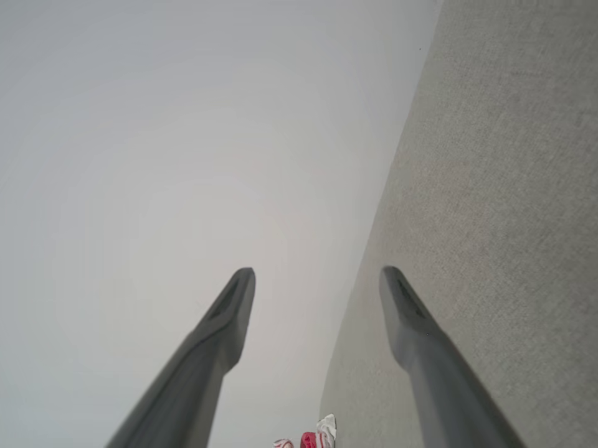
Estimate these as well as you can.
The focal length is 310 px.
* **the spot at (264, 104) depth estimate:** 0.533 m
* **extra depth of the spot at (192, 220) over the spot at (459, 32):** 0.379 m
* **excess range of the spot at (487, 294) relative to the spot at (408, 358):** 0.100 m
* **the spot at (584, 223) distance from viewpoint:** 0.129 m
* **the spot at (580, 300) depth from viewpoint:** 0.129 m
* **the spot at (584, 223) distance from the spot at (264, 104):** 0.490 m
